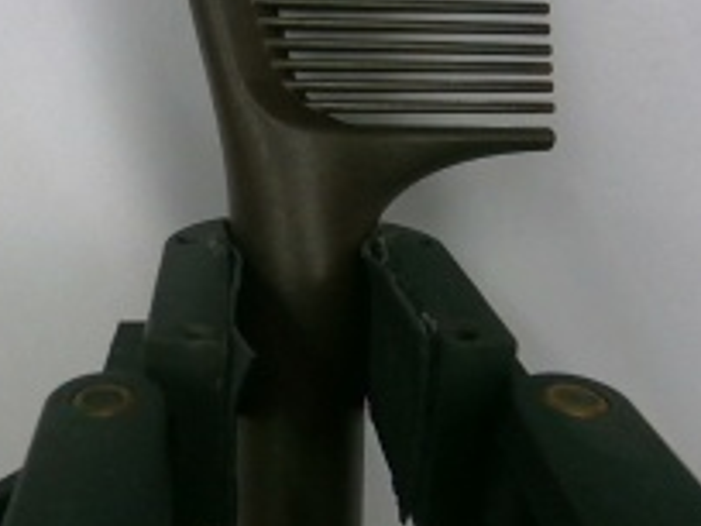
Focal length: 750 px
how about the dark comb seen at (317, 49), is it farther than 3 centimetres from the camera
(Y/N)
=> Y.
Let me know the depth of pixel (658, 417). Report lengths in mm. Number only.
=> 142
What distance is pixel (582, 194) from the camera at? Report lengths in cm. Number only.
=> 13.7
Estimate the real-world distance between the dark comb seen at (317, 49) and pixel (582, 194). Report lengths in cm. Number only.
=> 7.2
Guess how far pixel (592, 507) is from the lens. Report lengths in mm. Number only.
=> 58
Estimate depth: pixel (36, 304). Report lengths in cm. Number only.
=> 12.0
